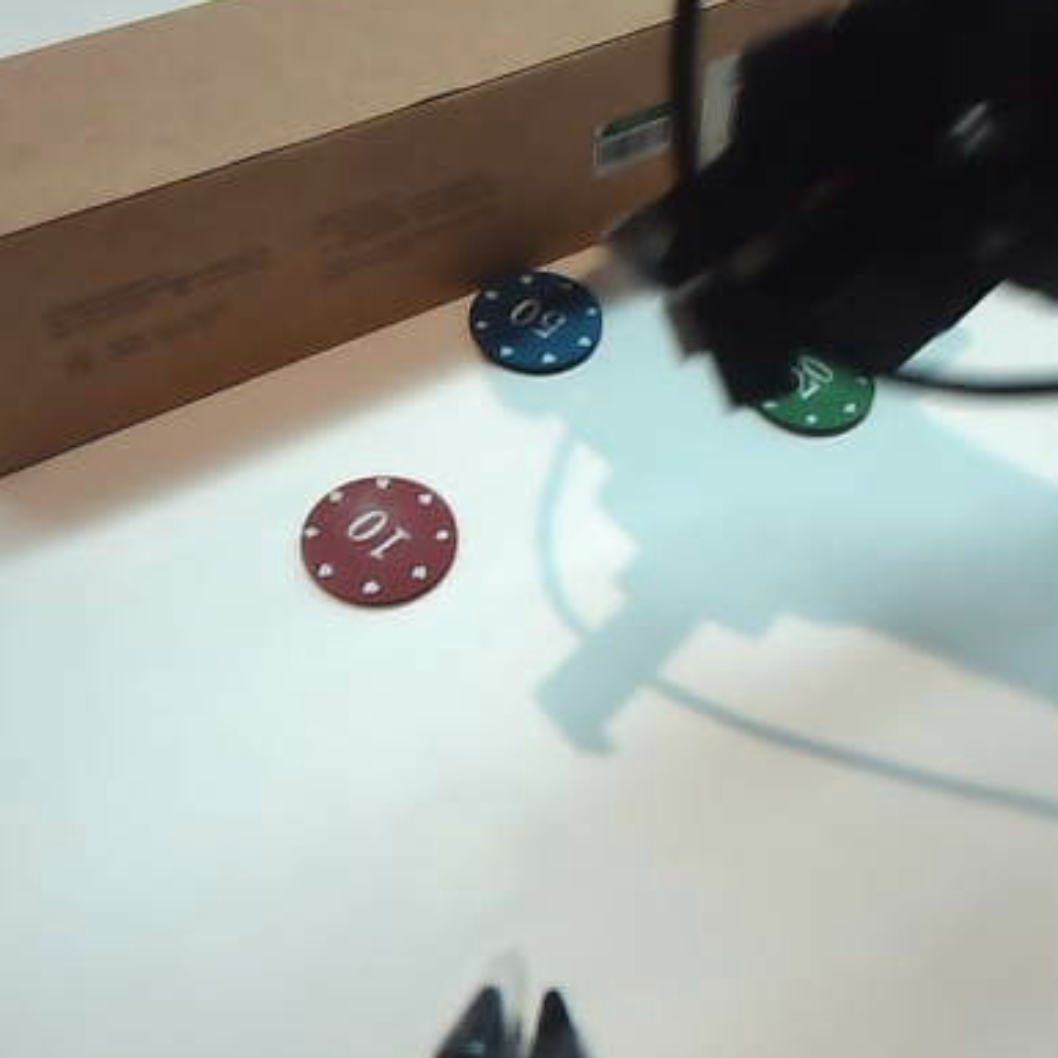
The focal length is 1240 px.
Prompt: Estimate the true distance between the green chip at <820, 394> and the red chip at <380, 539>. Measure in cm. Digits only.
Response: 12.9

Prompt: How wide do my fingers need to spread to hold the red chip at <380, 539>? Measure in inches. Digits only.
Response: 1.5

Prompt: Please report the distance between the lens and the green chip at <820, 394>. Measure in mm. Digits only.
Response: 350

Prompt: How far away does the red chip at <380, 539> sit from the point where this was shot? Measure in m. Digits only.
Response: 0.310

